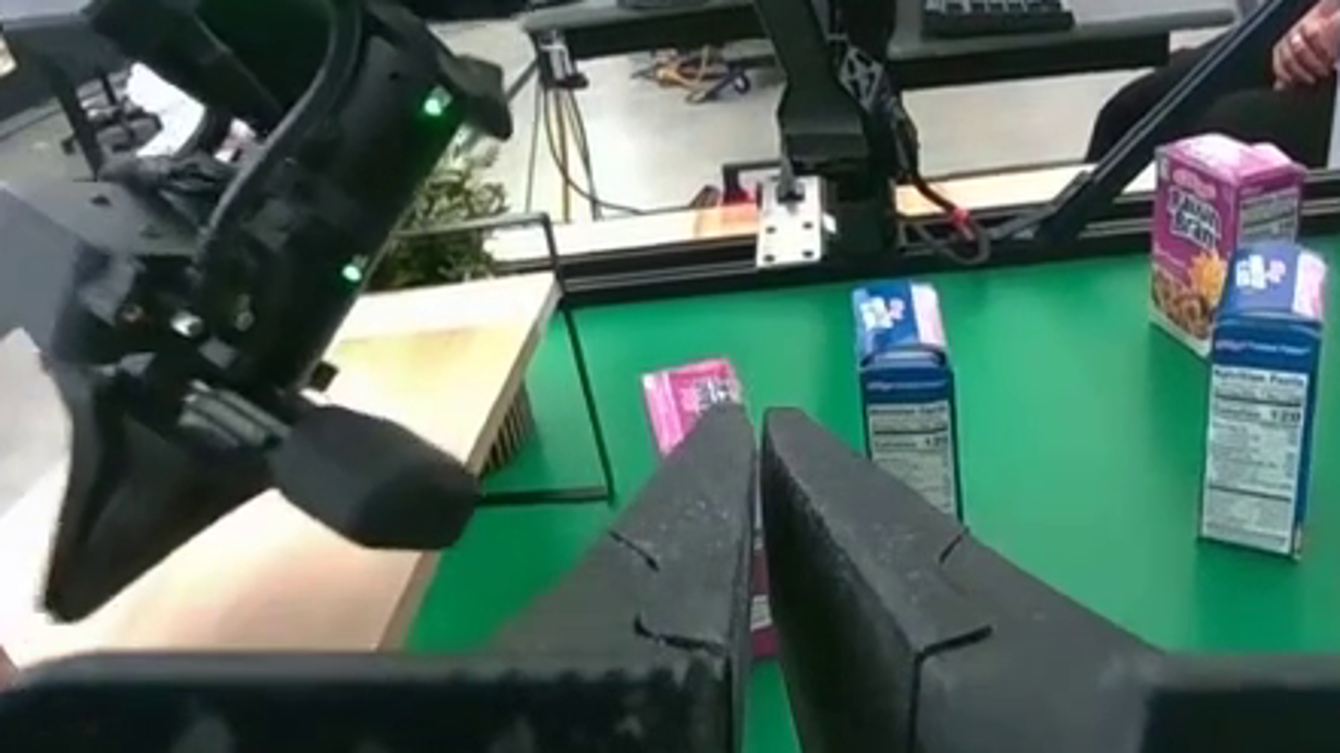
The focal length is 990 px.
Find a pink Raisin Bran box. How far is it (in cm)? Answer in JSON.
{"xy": [1226, 180], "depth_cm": 53.4}
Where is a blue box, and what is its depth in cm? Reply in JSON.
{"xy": [1268, 341], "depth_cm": 40.5}
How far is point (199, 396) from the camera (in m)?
0.294
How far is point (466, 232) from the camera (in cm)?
53.6
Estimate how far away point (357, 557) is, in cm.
33.5
